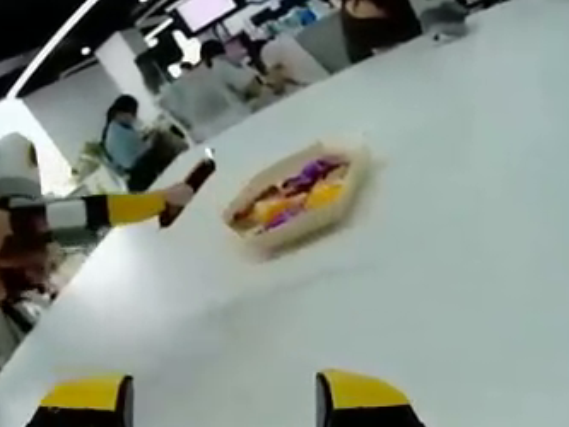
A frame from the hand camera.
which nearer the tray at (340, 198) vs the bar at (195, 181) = the bar
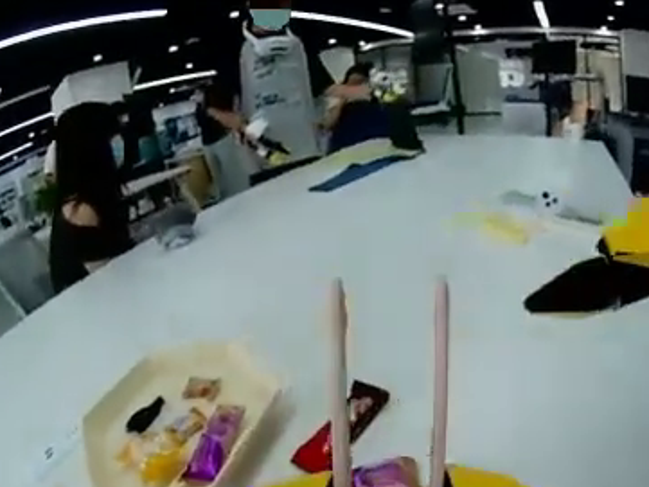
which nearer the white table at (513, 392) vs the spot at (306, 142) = the white table at (513, 392)
